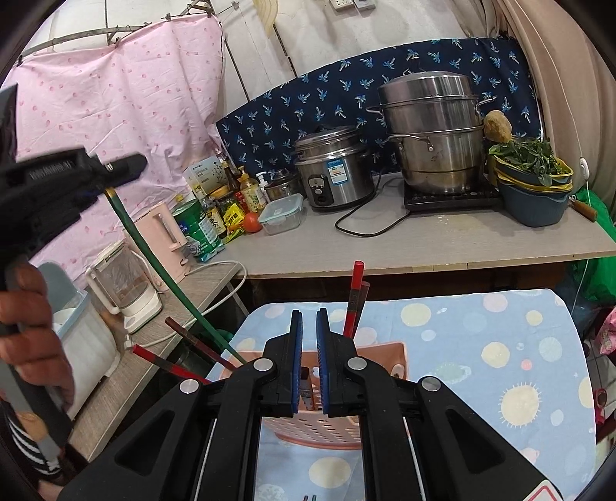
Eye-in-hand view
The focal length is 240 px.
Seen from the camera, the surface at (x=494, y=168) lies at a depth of 17.4 in.
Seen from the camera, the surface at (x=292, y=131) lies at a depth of 37.5 in.
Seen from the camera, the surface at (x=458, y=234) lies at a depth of 18.5 in.
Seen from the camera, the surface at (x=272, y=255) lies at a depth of 26.6 in.
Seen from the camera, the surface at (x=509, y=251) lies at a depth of 14.2 in.
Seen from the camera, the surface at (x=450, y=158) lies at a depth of 18.6 in.
